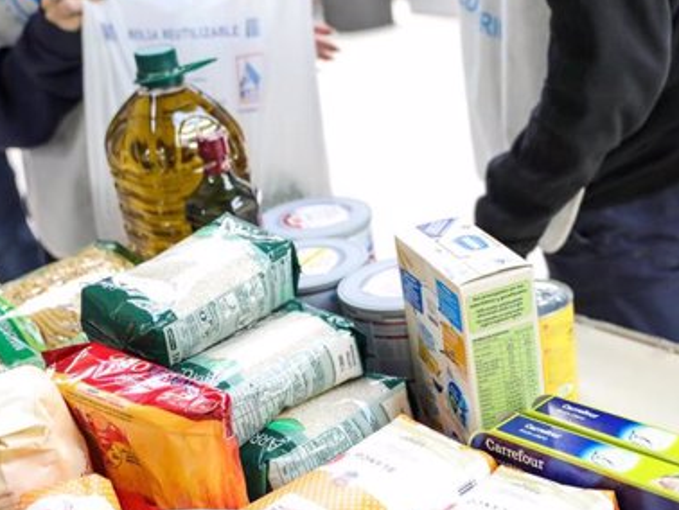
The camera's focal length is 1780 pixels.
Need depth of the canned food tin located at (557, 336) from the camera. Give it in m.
Looks like 1.607 meters.
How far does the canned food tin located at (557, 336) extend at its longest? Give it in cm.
It's 10.7 centimeters long.
